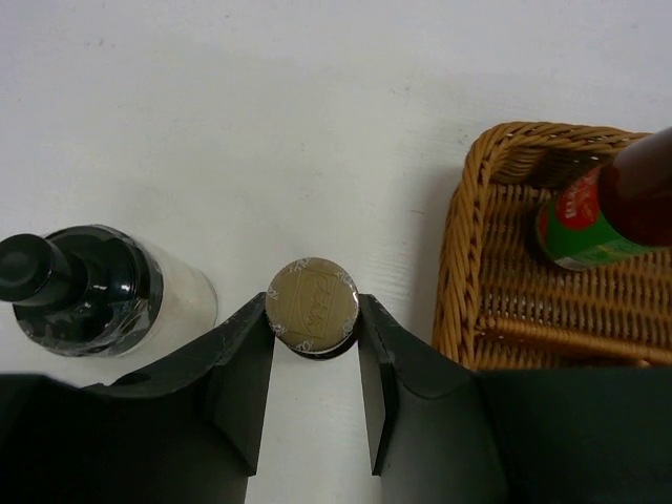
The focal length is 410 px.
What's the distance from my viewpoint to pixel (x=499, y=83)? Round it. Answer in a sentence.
It's roughly 13 inches from the lens.
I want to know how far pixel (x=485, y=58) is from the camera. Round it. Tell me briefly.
Around 13 inches.
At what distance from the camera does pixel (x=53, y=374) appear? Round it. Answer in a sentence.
It's 11 inches away.
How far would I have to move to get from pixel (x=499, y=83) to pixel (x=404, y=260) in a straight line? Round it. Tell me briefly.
roughly 6 inches
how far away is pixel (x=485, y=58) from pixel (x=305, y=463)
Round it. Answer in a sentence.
It comes to 13 inches.
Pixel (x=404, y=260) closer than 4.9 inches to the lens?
nope
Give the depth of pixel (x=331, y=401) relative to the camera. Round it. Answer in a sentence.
It's 11 inches away.
